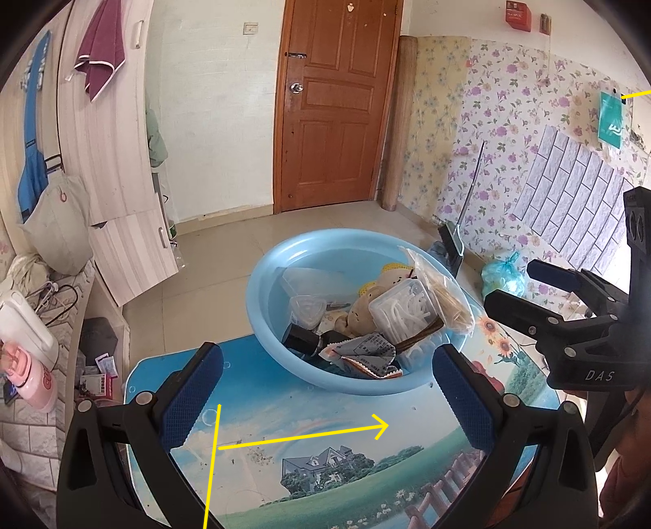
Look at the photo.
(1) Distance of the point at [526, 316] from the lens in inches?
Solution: The distance between the lens and the point at [526, 316] is 4.1 in.
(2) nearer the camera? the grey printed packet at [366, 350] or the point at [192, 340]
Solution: Of the grey printed packet at [366, 350] and the point at [192, 340], the lower depth value goes to the grey printed packet at [366, 350].
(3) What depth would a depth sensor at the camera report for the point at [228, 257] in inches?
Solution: The distance from the camera to the point at [228, 257] comes out to 51.2 in.
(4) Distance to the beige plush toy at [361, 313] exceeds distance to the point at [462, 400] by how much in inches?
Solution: With the point at [462, 400] set to zero depth, the beige plush toy at [361, 313] sits at 6.6 in.
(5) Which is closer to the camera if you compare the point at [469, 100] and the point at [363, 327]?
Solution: Comparing the point at [469, 100] and the point at [363, 327], the smaller distance from the camera belongs to the point at [363, 327].
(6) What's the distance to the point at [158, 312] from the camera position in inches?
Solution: Measured from the camera, the point at [158, 312] is 37.4 in away.
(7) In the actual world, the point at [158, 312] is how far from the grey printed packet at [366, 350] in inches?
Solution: As the crow flies, the point at [158, 312] to the grey printed packet at [366, 350] is 43.7 in.
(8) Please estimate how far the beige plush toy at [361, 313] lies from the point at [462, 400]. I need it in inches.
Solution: The 3D distance between the beige plush toy at [361, 313] and the point at [462, 400] comes to 6.7 in.
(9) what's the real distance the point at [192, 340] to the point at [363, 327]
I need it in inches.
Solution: The real-world distance between the point at [192, 340] and the point at [363, 327] is approximately 35.1 in.
